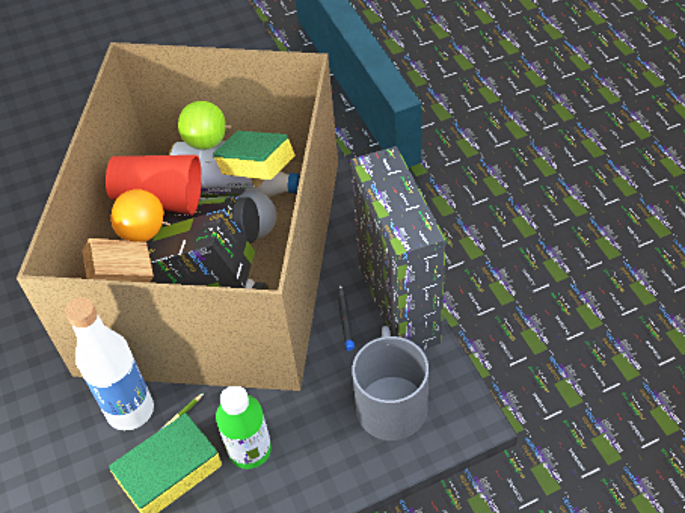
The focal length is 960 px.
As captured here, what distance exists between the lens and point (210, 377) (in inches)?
49.37

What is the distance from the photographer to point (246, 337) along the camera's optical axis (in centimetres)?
116.2

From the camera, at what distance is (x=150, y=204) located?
1.206m

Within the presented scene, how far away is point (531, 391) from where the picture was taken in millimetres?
2158

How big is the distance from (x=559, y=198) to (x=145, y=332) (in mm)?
1562

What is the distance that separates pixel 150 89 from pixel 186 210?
0.796 feet

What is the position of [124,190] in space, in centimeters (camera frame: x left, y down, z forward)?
(27.9, -8.4, 126.4)

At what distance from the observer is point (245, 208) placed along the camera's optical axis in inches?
51.19

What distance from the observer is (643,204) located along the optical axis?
8.091 feet

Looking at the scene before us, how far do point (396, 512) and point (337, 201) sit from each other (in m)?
0.847

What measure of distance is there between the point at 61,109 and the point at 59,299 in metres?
0.552

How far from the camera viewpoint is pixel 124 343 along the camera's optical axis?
3.758ft

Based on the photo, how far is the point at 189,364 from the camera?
4.040 feet

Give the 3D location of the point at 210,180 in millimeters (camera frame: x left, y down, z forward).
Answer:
(182, -106, 1356)

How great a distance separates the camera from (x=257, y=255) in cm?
138.9

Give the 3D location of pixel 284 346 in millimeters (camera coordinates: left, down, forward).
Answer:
(70, 108, 1170)

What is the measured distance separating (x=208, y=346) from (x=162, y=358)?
7.5 centimetres
